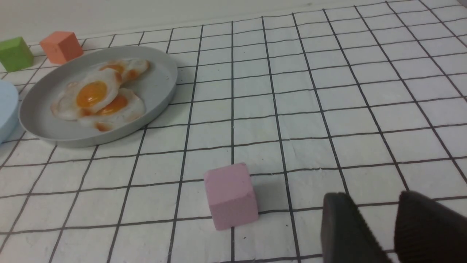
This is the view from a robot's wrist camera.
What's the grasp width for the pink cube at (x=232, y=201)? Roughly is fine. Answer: 35mm
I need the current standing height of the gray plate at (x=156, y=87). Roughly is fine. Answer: 18mm
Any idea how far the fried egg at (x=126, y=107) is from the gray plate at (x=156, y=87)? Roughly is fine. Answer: 50mm
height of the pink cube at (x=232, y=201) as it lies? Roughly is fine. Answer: 36mm
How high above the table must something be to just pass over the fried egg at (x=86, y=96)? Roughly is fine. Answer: 28mm
